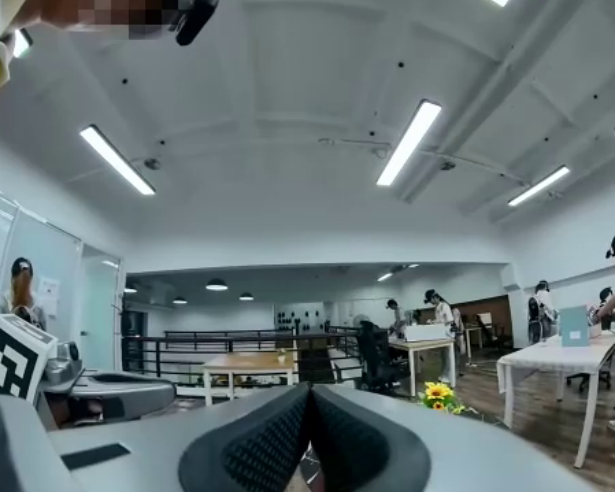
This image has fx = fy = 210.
Q: If you stretched a string from pixel <493, 210> straight to pixel <281, 228>, how long would it be?
(A) 8.55 m
(B) 5.05 m
A: B
Q: Estimate the real-world distance between pixel <348, 191> and pixel <121, 309>.
(A) 4.72 m
(B) 9.10 m
A: A
Q: How far is pixel <260, 232> from pixel <481, 350>?
(A) 6.09 m
(B) 3.14 m
A: A
Q: From the viewpoint of this shot, is pixel <260, 232> under 2 m away?
(A) No
(B) Yes
A: A
Q: Compute the depth of pixel <121, 309> in camera coordinates.
(A) 2.76 m
(B) 0.65 m
(C) 0.31 m
(D) 1.34 m
A: A
Q: Give me the depth of pixel <493, 210>.
(A) 6.35 m
(B) 4.07 m
A: B
